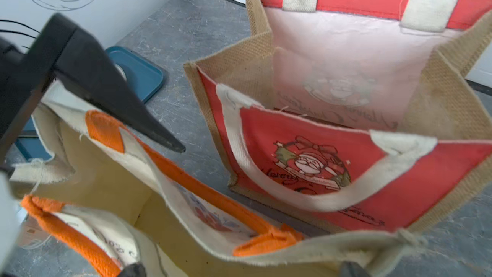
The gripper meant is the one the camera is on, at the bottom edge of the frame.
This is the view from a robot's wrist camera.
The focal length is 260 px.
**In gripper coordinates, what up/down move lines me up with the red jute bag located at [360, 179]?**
Down by 4.7 centimeters

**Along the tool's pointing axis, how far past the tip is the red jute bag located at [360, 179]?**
11.8 centimeters

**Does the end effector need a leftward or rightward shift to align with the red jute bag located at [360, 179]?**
Right

